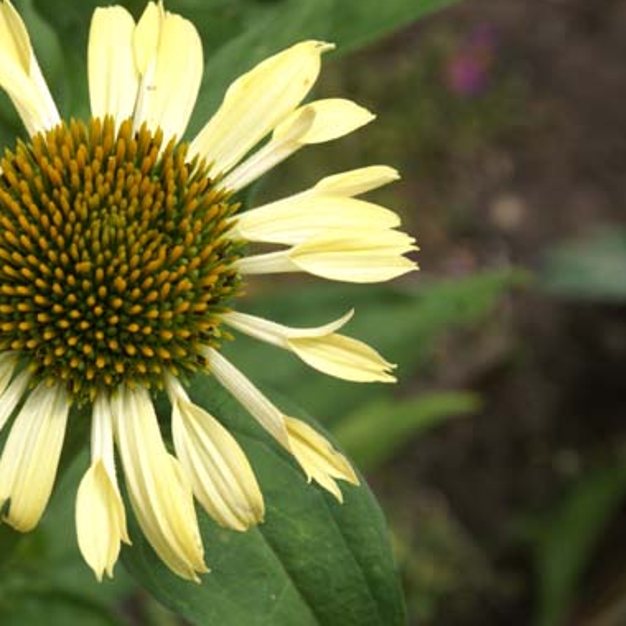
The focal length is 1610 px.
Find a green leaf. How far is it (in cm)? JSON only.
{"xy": [371, 322], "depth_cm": 27.4}
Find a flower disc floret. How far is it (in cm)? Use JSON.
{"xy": [102, 257], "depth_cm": 18.7}
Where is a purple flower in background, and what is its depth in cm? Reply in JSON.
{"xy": [471, 63], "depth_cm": 39.9}
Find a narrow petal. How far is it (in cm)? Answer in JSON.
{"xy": [157, 486], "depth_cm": 17.7}
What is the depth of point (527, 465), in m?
0.361
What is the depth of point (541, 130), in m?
0.402
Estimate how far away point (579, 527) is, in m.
0.339
